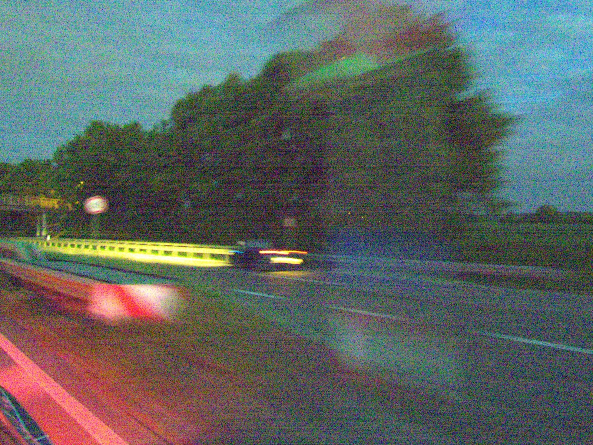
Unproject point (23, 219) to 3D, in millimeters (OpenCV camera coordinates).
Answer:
(-48965, -566, 67644)

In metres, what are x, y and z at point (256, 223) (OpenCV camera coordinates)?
(-3.00, 0.05, 27.97)

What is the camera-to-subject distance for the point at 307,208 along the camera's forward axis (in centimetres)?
2439

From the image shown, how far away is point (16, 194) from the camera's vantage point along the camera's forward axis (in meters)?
62.8

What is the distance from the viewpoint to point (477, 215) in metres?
16.8

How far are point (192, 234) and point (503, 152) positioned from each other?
2494 cm

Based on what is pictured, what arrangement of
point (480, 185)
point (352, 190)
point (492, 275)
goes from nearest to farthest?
point (492, 275) < point (480, 185) < point (352, 190)

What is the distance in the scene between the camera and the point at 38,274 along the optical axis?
7.11 m

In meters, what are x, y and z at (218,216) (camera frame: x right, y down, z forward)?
(-6.20, -0.43, 29.51)

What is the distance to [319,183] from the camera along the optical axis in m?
23.7

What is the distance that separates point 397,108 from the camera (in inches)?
90.2

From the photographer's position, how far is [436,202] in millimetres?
17076

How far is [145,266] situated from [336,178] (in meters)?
13.3

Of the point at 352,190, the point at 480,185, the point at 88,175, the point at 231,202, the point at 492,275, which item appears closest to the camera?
the point at 492,275

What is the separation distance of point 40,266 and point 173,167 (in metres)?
23.1

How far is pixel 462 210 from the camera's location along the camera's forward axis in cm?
1654

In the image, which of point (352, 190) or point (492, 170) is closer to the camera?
point (492, 170)

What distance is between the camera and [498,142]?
15.8m

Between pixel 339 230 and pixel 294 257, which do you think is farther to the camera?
pixel 339 230

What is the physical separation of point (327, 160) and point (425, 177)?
4.80 metres

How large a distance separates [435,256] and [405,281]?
5291 millimetres

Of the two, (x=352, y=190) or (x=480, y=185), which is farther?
(x=352, y=190)

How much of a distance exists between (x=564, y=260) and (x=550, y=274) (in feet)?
13.5
